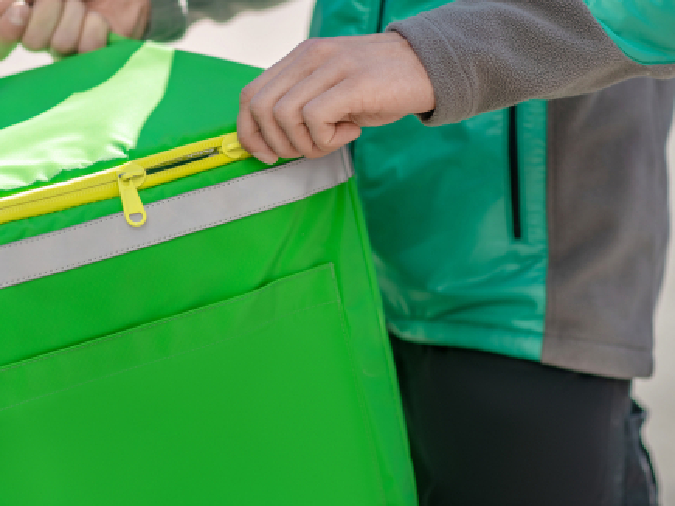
(1) For this image, is the black zipper tape at (514,174) less than 87 inches away from the camera?
(A) No (B) Yes
Solution: (B) Yes
(2) For this image, is the point at (13,408) less than 60 inches away from the camera?
(A) Yes (B) No
Solution: (A) Yes
(3) For this image, is the point at (110,180) less than 50 inches away from the camera?
(A) No (B) Yes
Solution: (B) Yes
